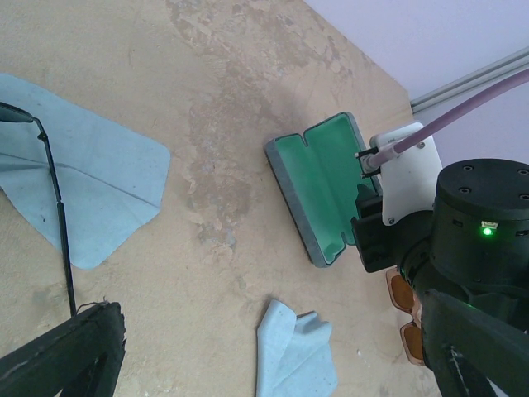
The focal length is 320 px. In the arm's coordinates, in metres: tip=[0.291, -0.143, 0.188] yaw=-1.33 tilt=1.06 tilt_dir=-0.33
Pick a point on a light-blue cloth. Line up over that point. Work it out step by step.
Light-blue cloth: pixel (294, 357)
Where the gripper would land: (86, 321)
Offset right in the image ~ 0.204 m
Offset up in the image ~ -0.033 m
Image right, in the arm's axes = (cos(yaw), sin(yaw)) = (cos(-1.33), sin(-1.33)) = (0.238, -0.971)
Image up, in the arm's axes = (-sin(yaw), cos(yaw)) = (0.971, 0.238)
Move = offset right * image right + offset up * image up = 0.204 * (0.238, -0.971) + (-0.033) * (0.971, 0.238) = (0.017, -0.206) m
Target = tip + move = (0.291, -0.143) + (0.017, -0.206) = (0.308, -0.349) m
Distance to move = sqrt(0.017**2 + (-0.206)**2) = 0.207 m
Lined up before the move (within 0.02 m)? 0.207 >= 0.02, so no
